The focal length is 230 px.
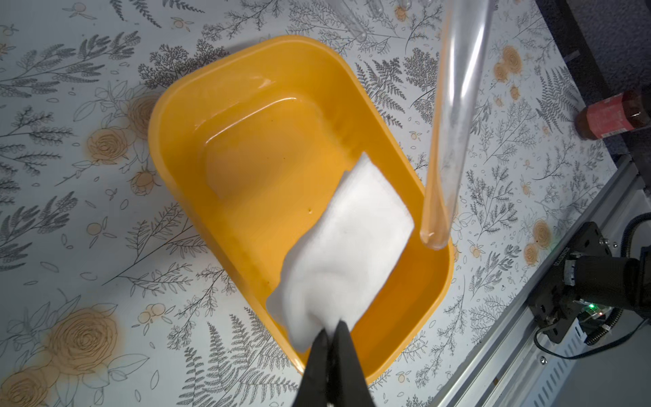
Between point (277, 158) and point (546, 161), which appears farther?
point (546, 161)

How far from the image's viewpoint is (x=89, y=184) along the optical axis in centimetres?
18.3

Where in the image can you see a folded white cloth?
[348,247]

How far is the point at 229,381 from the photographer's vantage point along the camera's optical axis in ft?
0.643

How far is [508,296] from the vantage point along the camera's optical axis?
0.307 meters

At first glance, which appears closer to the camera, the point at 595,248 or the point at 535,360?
the point at 535,360

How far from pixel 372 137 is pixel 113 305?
0.250 metres

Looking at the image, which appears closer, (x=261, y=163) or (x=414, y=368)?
(x=261, y=163)

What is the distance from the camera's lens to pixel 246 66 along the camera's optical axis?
0.175 meters

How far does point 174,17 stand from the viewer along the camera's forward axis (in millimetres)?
220

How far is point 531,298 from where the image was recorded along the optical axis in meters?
0.318

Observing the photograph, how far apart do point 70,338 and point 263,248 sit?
148mm

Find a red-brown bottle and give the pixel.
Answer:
(612, 116)

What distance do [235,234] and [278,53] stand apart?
148 millimetres

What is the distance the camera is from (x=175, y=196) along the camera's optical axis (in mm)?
144

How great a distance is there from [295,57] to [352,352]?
0.205m

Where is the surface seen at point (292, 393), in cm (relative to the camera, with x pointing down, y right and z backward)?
(16.4, -3.3, -21.0)

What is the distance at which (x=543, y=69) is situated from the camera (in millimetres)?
400

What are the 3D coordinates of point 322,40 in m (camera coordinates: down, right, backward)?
(-0.177, -0.007, -0.267)
